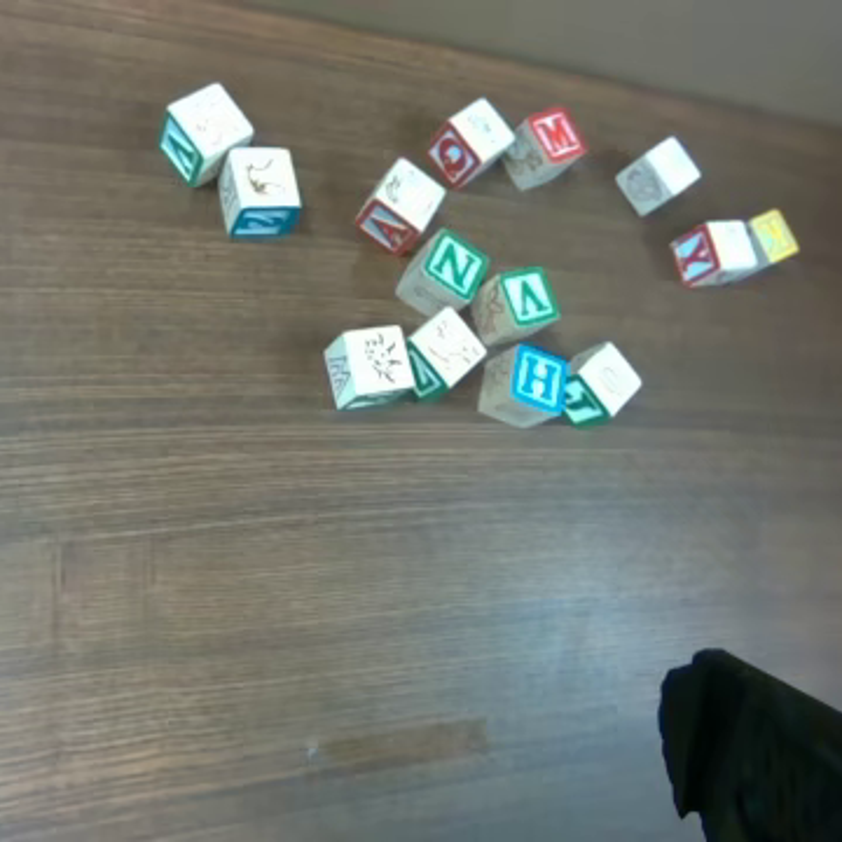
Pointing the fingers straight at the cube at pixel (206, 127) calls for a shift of 51 mm to the left and 41 mm up.
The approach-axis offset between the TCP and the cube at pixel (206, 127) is 298 mm.
